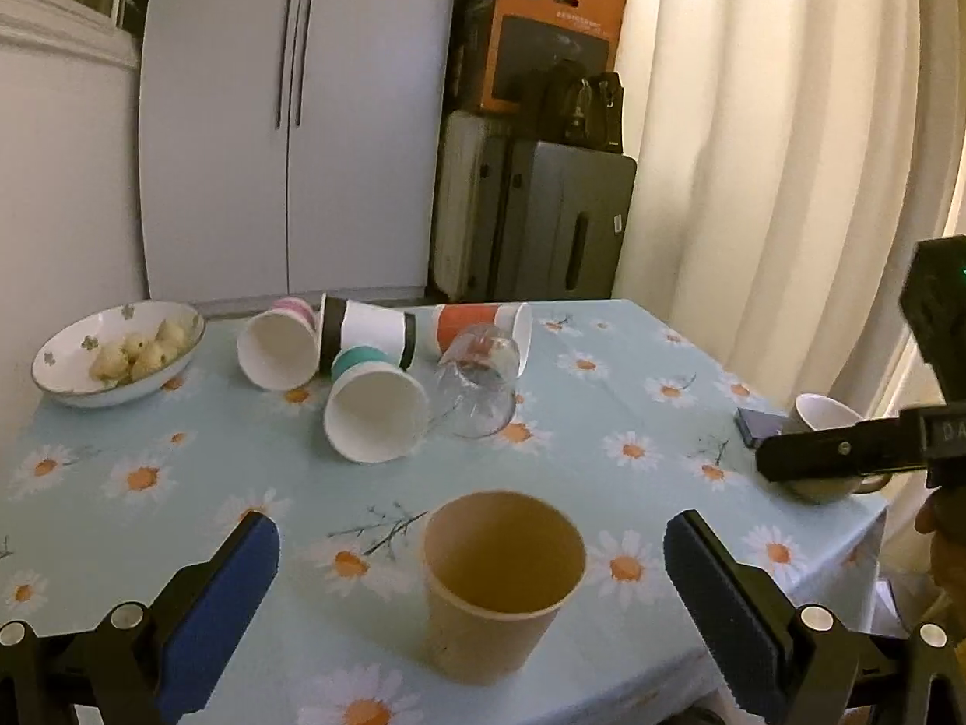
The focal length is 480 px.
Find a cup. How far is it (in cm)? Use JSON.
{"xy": [378, 408], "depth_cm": 33.7}
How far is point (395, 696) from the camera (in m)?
0.197
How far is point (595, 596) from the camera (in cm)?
26.3
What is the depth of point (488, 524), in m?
0.215
